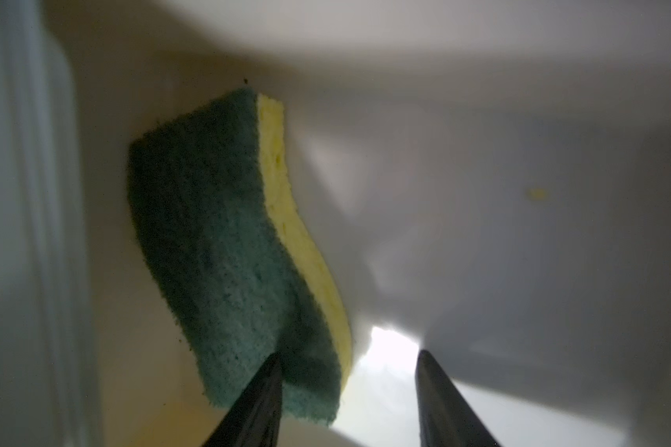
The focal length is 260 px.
> What offset, measured in the gripper's frame, separates the fingertips from the green-and-yellow sponge at pixel (238, 269)? Measure in centimetres.
Left by 3.9 centimeters / up by 3.1 centimeters / forward by 1.7 centimeters
